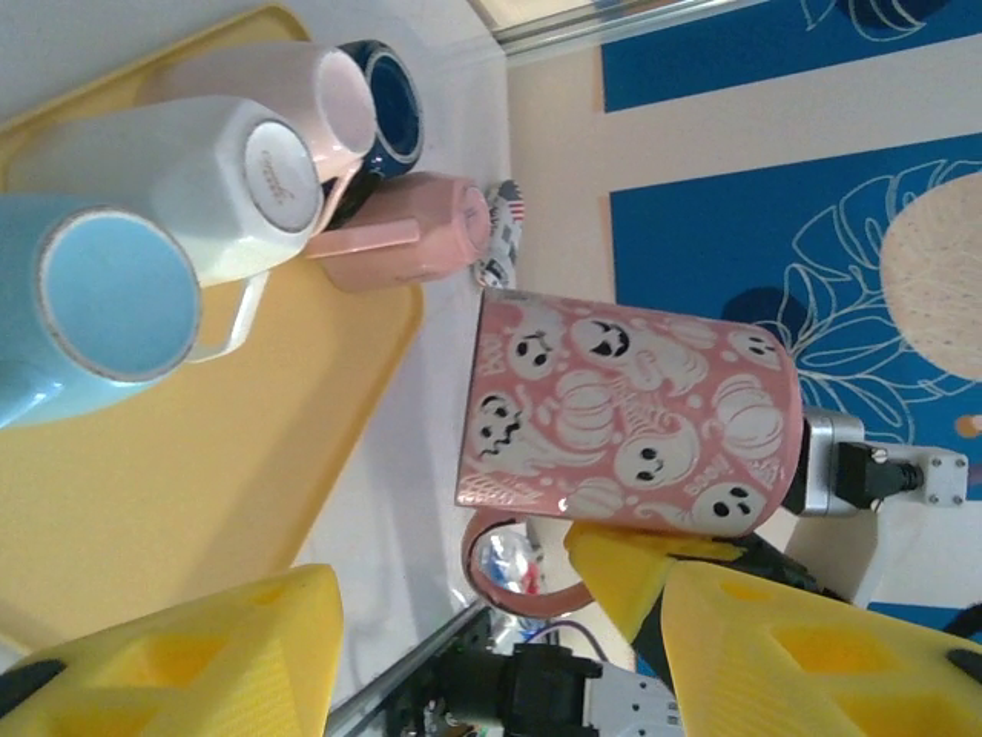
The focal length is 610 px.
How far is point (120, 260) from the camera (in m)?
0.189
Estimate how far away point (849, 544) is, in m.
0.237
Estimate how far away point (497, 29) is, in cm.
85.5
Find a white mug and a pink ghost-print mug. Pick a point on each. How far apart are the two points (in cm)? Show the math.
White mug: pixel (201, 171), depth ~ 22.1 cm
Pink ghost-print mug: pixel (629, 406), depth ~ 19.8 cm
Difference across the image ~ 17.5 cm
Depth difference = 22.1 - 19.8 = 2.3 cm
Straight-line distance = sqrt(difference across the image**2 + depth difference**2) = sqrt(17.5**2 + 2.3**2) = 17.7 cm
